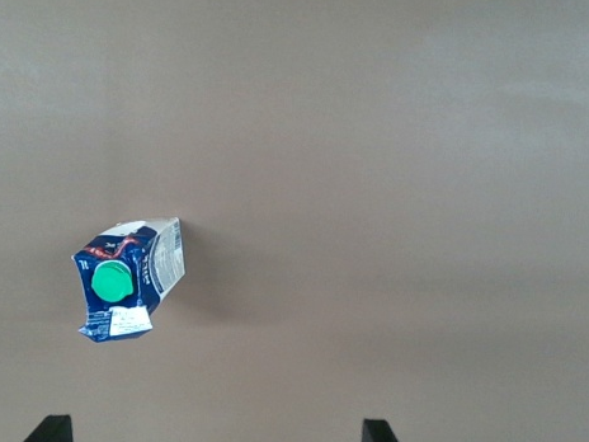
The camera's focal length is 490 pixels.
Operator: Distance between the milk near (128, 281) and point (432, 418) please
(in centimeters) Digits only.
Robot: 45.2
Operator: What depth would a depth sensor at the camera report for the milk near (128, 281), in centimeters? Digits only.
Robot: 38.2
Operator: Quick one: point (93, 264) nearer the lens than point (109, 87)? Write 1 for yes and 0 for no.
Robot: 1
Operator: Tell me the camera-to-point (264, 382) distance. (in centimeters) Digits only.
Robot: 60.8
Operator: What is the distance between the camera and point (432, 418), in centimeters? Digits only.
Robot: 63.5
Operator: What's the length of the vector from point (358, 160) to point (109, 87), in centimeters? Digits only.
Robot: 29.4
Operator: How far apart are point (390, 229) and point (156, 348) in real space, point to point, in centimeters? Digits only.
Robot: 32.0
